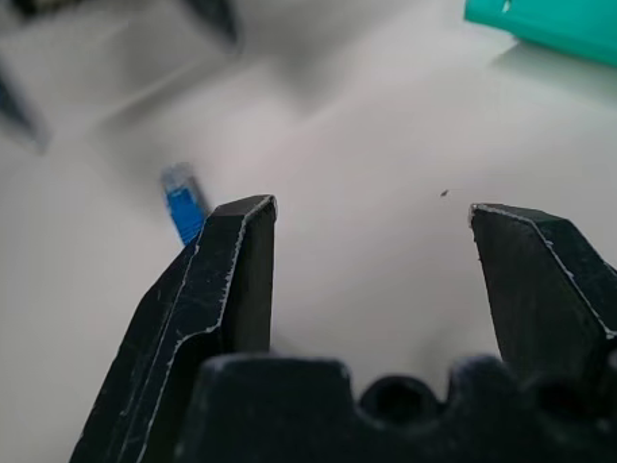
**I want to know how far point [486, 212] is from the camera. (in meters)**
0.108 m

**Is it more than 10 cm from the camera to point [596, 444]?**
No

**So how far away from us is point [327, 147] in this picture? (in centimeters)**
21.6 cm

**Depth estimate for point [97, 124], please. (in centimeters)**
23.7 cm

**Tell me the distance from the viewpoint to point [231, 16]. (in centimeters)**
21.5 cm

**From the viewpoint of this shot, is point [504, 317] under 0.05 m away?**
No

